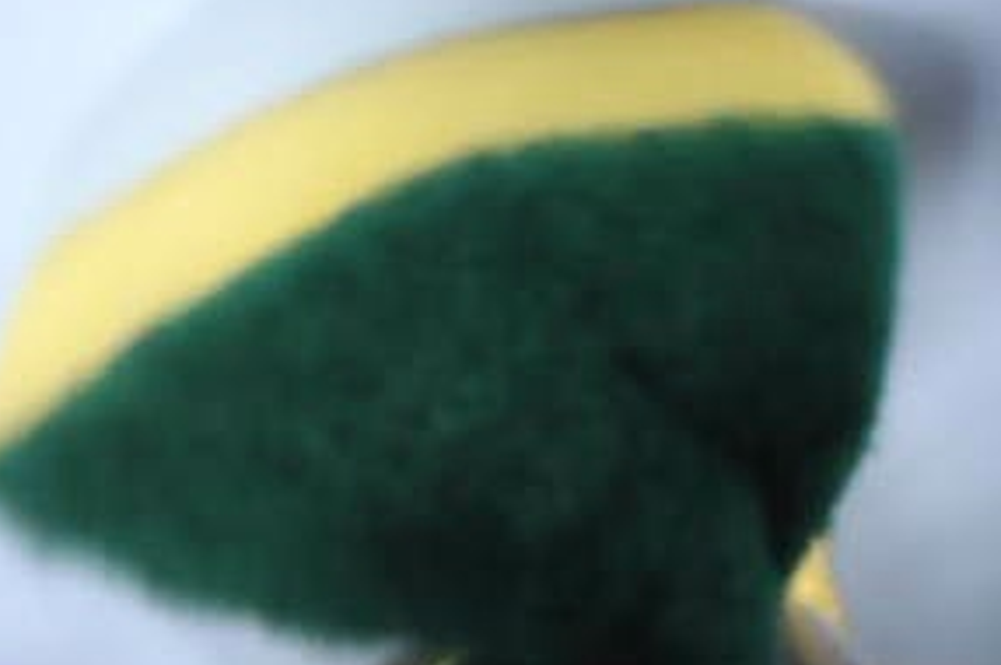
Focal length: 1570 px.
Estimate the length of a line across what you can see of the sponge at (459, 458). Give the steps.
Physical size: about 7.8 cm
Endpoints: (121, 570), (886, 319)
Size in the image = sqrt((886 - 121)^2 + (570 - 319)^2) = 805 px
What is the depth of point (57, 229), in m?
0.152
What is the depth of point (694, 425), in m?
0.128
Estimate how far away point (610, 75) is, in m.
0.145
